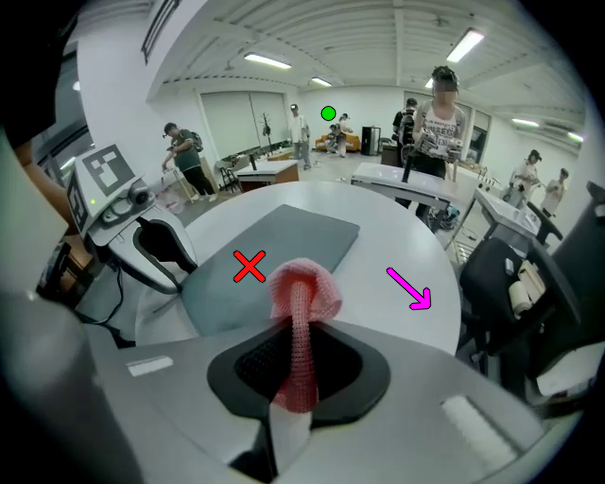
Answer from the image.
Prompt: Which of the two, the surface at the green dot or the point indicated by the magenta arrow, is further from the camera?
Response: The surface at the green dot.

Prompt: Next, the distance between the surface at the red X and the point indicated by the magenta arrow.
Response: 20.8 cm.

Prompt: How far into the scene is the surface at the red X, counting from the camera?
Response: 16.8 cm.

